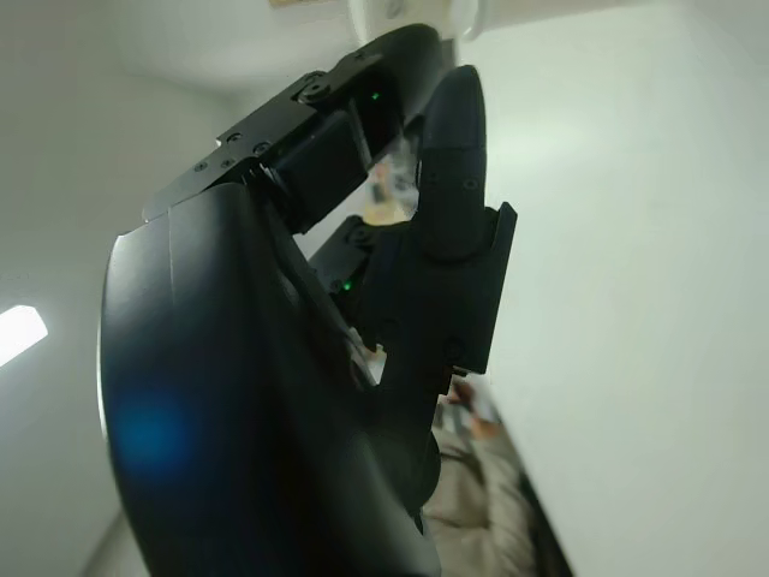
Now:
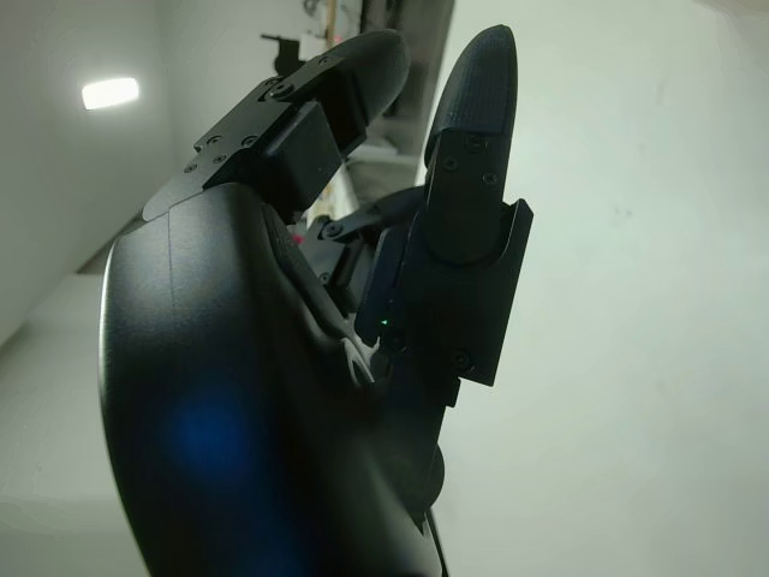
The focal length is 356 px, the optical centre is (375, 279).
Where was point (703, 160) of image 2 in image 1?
[694, 135]
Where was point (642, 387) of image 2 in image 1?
[721, 383]
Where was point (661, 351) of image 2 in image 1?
[726, 340]
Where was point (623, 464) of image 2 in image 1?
[729, 473]
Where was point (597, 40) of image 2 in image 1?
[567, 48]
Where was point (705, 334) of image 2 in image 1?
[760, 314]
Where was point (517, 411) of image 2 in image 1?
[616, 430]
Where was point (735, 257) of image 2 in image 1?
[759, 226]
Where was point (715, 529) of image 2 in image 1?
out of view
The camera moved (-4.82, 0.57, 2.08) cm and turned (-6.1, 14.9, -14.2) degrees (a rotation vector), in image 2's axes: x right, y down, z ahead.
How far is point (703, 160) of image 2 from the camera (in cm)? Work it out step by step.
Same point in image 1: (694, 135)
Lens distortion: small
Without the rotation = (694, 135) rotated by (6.1, -14.9, 14.2) degrees = (588, 181)
Disparity in x = 588 - 703 = -115 px
Pixels from centre = 588 - 375 = 213 px
Depth = (focal length * move right - pixels from centre * move ahead) / disparity = (356 * (-4.82) - 213 * 2.08) / (-115) = (-1715.92 - 443.04) / (-115) = -2158.96 / (-115) = 18.8 cm
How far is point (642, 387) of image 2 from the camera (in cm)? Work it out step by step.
Same point in image 1: (721, 383)
Lens distortion: small
Without the rotation = (721, 383) rotated by (6.1, -14.9, 14.2) degrees = (545, 384)
Disparity in x = 545 - 642 = -97 px
Pixels from centre = 545 - 375 = 170 px
Depth = (focal length * move right - pixels from centre * move ahead) / disparity = (356 * (-4.82) - 170 * 2.08) / (-97) = (-1715.92 - 353.6) / (-97) = -2069.52 / (-97) = 21.3 cm
